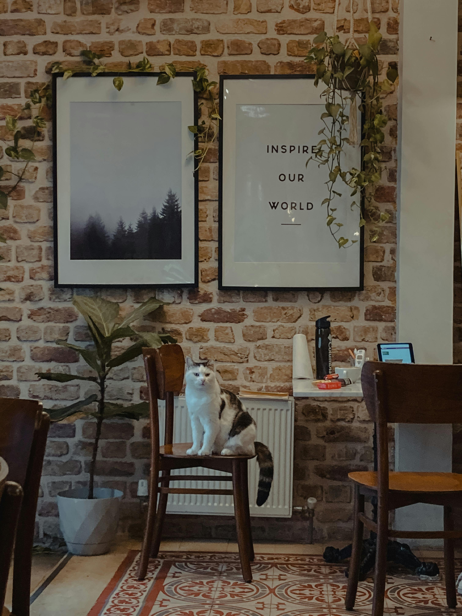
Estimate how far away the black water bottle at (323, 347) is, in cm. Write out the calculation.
Edges: (321, 317), (323, 379)
Physical size ~ 31.0 cm
Apparent size = sqrt((323 - 321)**2 + (379 - 317)**2) = 62 px
Focal length ~ 630 px
Distance = focal length * physical size / apparent size = 630 * 31.0 / 62 = 315.0 cm
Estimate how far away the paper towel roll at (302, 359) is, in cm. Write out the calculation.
Edges: (303, 334), (302, 378)
Physical size ~ 22.4 cm
Apparent size = sqrt((303 - 302)**2 + (378 - 334)**2) = 44 px
Distance = focal length * physical size / apparent size = 630 * 22.4 / 44 = 320.7 cm
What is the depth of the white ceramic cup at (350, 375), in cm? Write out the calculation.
Edges: (334, 371), (361, 371)
Physical size ~ 12.6 cm
Apparent size = 361 - 334 = 27 px
Distance = focal length * physical size / apparent size = 630 * 12.6 / 27 = 294.0 cm
